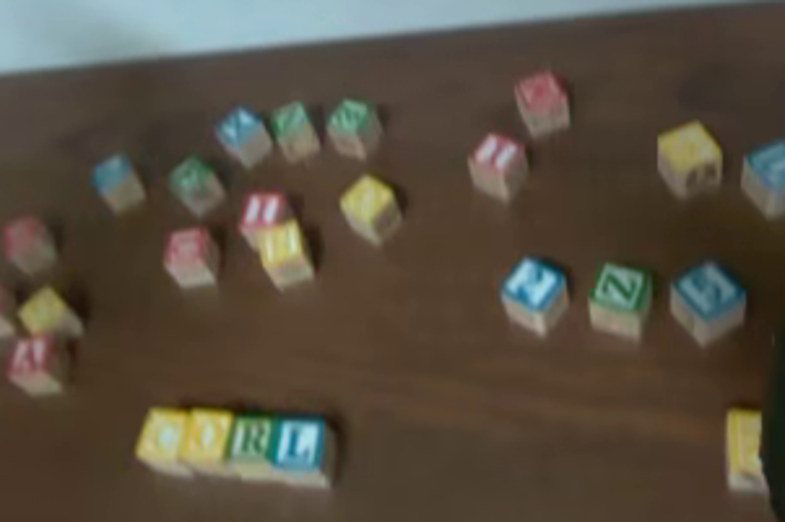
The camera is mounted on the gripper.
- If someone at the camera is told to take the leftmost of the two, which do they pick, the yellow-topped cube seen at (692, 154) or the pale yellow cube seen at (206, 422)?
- the pale yellow cube
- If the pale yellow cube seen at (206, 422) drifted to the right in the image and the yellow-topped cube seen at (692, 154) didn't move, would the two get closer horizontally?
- yes
